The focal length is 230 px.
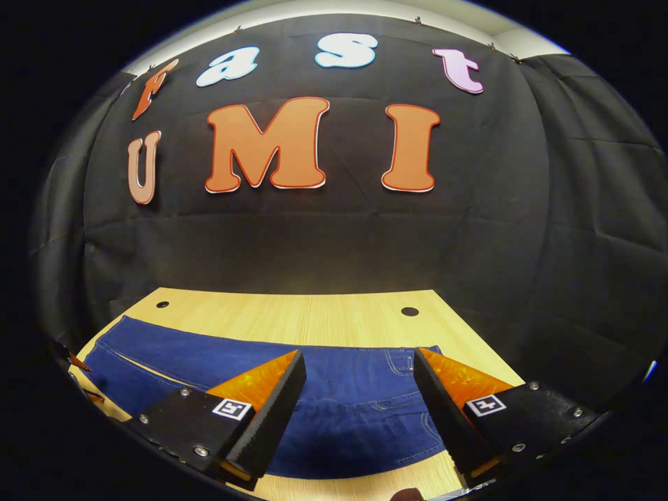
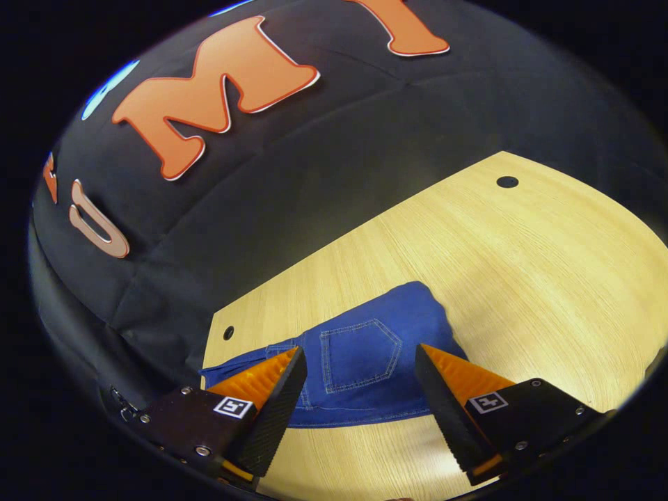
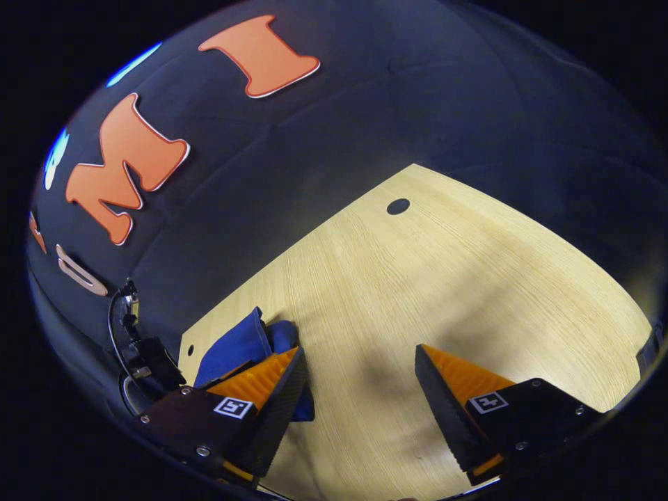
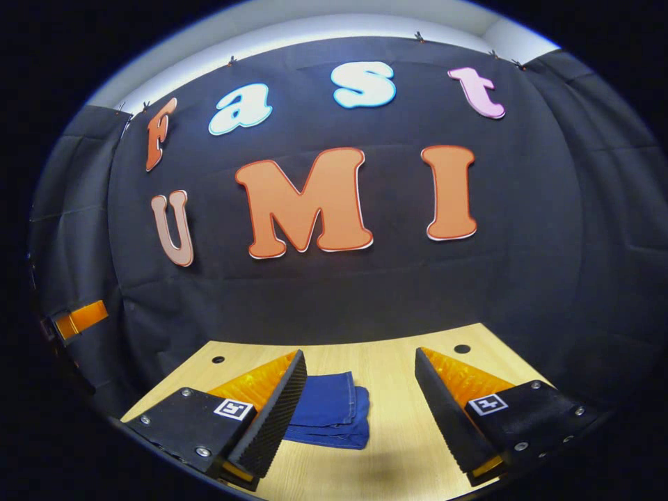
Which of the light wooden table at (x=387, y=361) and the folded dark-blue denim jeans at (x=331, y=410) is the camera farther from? the light wooden table
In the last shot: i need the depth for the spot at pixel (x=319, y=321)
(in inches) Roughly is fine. ~27 in
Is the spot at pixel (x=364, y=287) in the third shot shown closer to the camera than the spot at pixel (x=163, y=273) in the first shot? yes
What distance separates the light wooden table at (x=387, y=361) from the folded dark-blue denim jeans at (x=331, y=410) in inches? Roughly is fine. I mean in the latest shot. ~11 in
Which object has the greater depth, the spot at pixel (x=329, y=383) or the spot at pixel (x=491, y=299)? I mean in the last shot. the spot at pixel (x=491, y=299)
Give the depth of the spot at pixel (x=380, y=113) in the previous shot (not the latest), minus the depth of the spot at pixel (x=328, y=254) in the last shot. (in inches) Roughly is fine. -8 in
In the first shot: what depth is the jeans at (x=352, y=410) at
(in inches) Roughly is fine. ~10 in
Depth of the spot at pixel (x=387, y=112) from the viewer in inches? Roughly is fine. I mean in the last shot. ~19 in
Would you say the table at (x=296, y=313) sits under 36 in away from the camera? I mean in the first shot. yes
